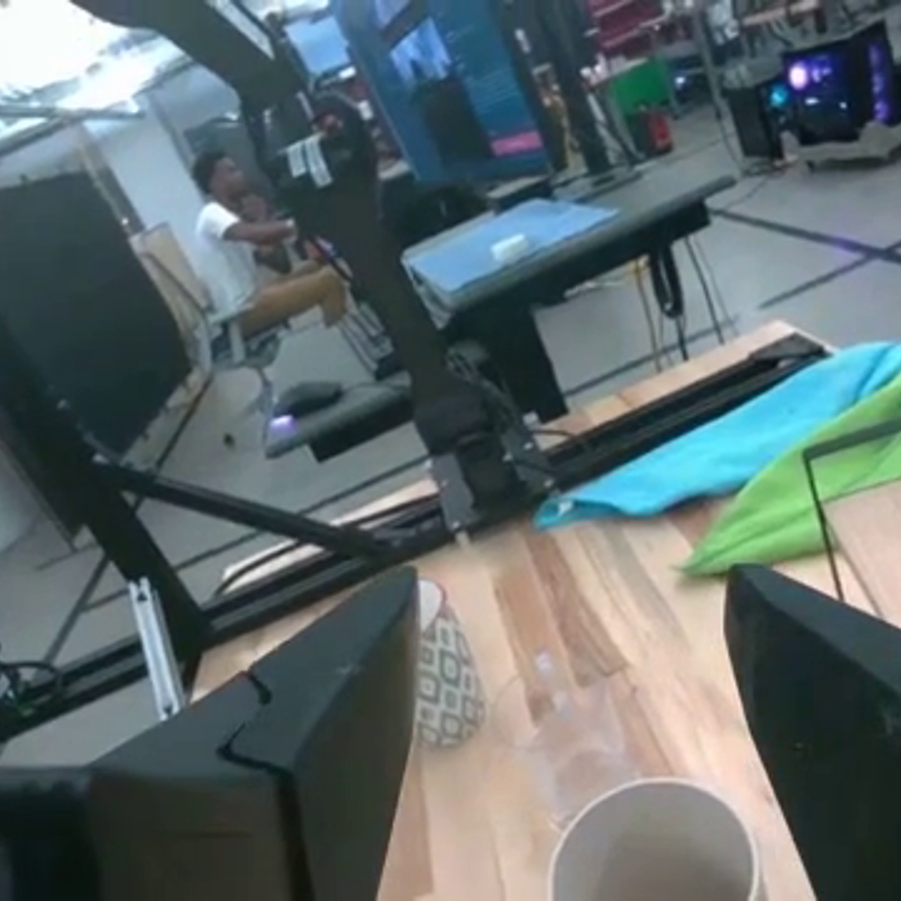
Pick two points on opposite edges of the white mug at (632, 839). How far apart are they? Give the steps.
Actual span ≈ 7.9 cm
Endpoints: (561, 839), (752, 839)
Span in the image = 752 - 561 = 191 px
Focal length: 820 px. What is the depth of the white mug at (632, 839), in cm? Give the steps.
Distance from the camera = focal length × actual span / span in the image = 820 × 7.9 / 191 = 33.9 cm
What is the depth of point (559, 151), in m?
1.02
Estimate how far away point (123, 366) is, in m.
4.86
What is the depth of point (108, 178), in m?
4.88
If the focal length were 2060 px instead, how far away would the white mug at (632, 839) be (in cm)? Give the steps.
Distance from the camera = focal length × actual span / span in the image = 2060 × 7.9 / 191 = 85.2 cm
